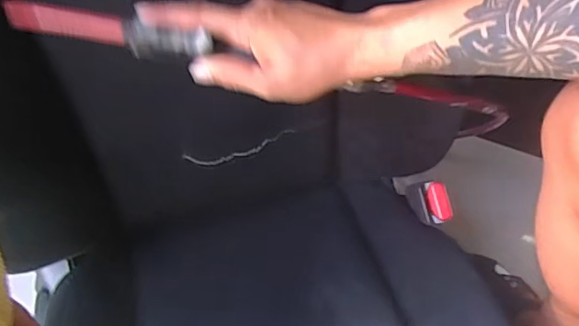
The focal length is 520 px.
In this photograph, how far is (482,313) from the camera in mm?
541

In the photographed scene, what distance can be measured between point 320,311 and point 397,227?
0.446 feet

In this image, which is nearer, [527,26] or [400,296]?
[527,26]

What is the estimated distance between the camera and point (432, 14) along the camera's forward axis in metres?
0.374

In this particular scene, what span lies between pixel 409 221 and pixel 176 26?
0.365 m

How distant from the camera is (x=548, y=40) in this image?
1.096 ft

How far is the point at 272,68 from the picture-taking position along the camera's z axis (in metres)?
0.400

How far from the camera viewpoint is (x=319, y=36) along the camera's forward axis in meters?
0.392

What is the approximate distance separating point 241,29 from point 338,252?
1.117 ft

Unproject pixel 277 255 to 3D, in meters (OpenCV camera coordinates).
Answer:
(-0.015, 0.113, 0.638)

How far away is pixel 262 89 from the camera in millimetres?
406

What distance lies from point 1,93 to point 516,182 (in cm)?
73.3

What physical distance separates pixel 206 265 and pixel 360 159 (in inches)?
8.87

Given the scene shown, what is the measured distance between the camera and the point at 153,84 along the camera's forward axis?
52.4 cm

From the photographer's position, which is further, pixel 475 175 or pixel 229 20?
pixel 475 175

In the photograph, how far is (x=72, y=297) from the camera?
23.53 inches

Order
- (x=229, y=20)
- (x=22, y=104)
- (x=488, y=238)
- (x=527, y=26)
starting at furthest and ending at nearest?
(x=488, y=238)
(x=22, y=104)
(x=229, y=20)
(x=527, y=26)

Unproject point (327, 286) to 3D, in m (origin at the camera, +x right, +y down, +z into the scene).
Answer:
(0.045, 0.146, 0.621)

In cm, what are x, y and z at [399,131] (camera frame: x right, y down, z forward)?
(12.3, -3.5, 58.2)

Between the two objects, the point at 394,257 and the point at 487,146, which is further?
the point at 487,146

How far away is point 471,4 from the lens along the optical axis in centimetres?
36.1

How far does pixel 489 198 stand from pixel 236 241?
444 mm

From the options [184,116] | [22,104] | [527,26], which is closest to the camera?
[527,26]
